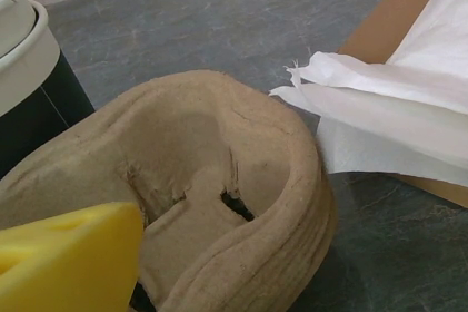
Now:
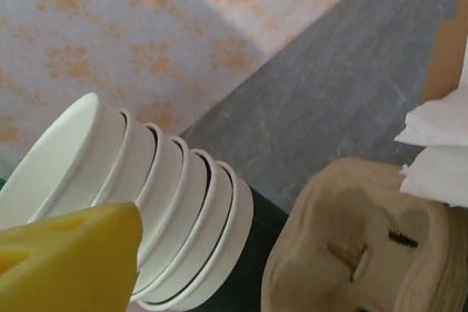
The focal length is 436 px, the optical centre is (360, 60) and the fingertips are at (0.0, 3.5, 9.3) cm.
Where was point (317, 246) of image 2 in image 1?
[114, 166]
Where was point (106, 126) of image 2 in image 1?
out of view
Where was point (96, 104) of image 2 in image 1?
out of view
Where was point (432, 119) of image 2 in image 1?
[348, 64]
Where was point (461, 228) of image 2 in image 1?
[325, 210]
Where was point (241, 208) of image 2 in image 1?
[27, 64]
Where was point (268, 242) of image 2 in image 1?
[47, 134]
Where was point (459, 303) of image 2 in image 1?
[277, 310]
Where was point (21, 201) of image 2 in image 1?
out of view
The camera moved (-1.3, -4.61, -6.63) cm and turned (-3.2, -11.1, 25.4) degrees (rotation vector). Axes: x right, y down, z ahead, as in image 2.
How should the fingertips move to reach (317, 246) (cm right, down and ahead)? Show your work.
Match in image 1: (114, 166)
Lens distortion: small
Without the rotation = (114, 166) rotated by (3.2, 11.1, -25.4) degrees = (272, 204)
Shift in x = 272 - 317 = -45 px
Pixels from centre = 272 - 360 = -88 px
Depth = (focal length * move right - pixels from centre * move ahead) / shift = (436 * (-1.3) - (-88) * (-6.63)) / (-45) = (-566.8 - 583.44) / (-45) = -1150.24 / (-45) = 25.6 cm
Right of the camera = (x - centre x) * depth / focal length = (317 - 360) * 25.6 / 436 = -2.5 cm
Down from the camera = (y - centre y) * depth / focal length = (246 - 60) * 25.6 / 436 = 10.9 cm
From the fingertips = (right, down, depth) - fingertips = (-2.5, 10.9, 25.6) - (0.0, 3.5, 9.3) = (-2.5, 7.4, 16.3) cm
If I closed now, would that point be between the fingertips? no
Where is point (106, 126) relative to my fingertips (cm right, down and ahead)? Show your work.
Match in image 1: out of view, so can't triangulate
Estimated depth ≈ 20.8 cm
Right of the camera = (x - centre x) * depth / focal length = (106 - 360) * 20.8 / 436 = -12.1 cm
Down from the camera = (y - centre y) * depth / focal length = (126 - 60) * 20.8 / 436 = 3.1 cm
From the fingertips = (right, down, depth) - fingertips = (-12.1, 3.1, 20.8) - (0.0, 3.5, 9.3) = (-12.1, -0.4, 11.5) cm
If I closed now, would that point be between the fingertips? no
